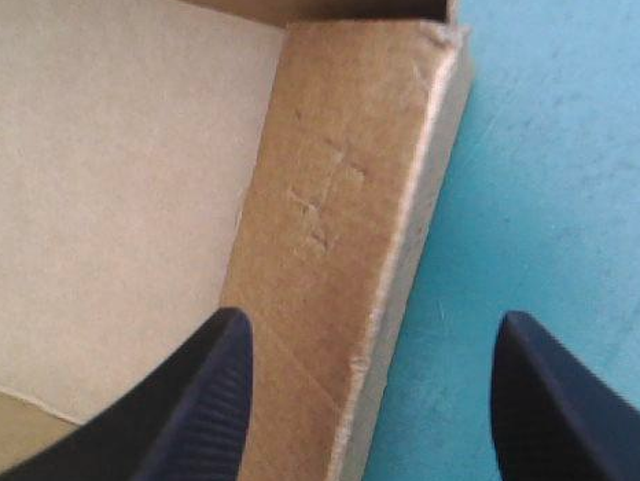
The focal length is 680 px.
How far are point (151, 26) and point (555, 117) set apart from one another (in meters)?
0.162

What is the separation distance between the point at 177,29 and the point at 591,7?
15.9 cm

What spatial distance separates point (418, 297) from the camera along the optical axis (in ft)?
0.857

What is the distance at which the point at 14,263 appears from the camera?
29.4 cm

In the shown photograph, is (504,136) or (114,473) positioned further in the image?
(504,136)

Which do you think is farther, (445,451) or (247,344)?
(445,451)

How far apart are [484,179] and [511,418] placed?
0.507ft

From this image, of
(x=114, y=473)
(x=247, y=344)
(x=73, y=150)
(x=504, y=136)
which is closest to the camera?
(x=114, y=473)

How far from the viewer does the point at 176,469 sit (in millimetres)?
83

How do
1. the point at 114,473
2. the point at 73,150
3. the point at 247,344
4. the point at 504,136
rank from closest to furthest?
the point at 114,473 < the point at 247,344 < the point at 504,136 < the point at 73,150

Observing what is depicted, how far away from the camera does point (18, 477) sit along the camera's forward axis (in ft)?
0.244

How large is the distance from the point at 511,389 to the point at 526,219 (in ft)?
0.499

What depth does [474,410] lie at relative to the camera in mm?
261

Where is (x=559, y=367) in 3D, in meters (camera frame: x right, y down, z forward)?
(0.034, 0.018, 0.097)

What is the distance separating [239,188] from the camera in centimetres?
27.1

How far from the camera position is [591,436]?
81mm

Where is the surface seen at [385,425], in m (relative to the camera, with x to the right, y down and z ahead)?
(0.025, 0.071, 0.269)

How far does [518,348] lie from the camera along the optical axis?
0.103 metres

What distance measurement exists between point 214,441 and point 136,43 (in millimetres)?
212

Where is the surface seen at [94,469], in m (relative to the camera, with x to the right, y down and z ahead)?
(-0.023, 0.024, 0.075)

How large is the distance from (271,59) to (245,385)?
6.80 inches

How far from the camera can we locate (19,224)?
29.2cm

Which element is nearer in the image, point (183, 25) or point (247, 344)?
point (247, 344)
